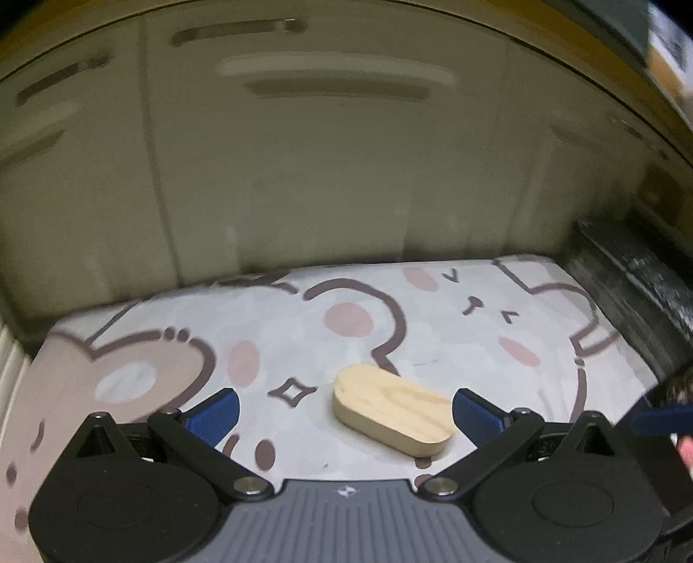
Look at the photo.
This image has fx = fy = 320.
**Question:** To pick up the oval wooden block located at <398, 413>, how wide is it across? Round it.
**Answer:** About 5 cm across.

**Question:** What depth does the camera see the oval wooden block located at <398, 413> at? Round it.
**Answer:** About 21 cm from the camera.

